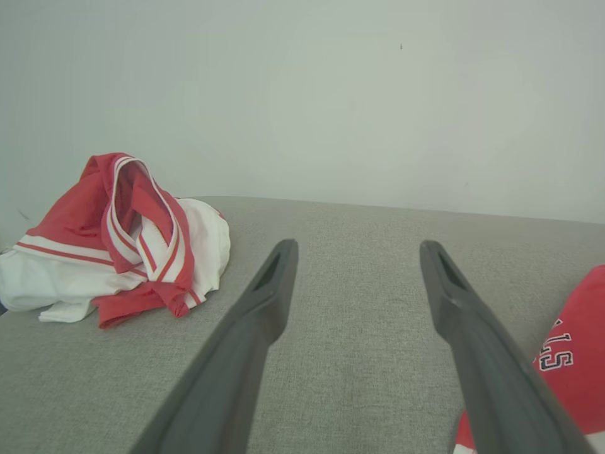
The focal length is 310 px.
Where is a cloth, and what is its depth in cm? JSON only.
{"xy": [121, 241], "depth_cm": 24.9}
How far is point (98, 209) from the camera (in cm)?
25.8
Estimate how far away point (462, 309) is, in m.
0.077
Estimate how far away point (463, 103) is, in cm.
59.2
